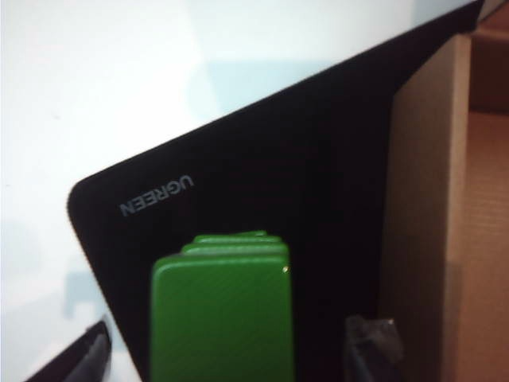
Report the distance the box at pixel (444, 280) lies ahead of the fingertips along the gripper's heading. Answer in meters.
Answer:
0.023 m
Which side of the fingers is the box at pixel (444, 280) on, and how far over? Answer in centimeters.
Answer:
6.7 cm to the right
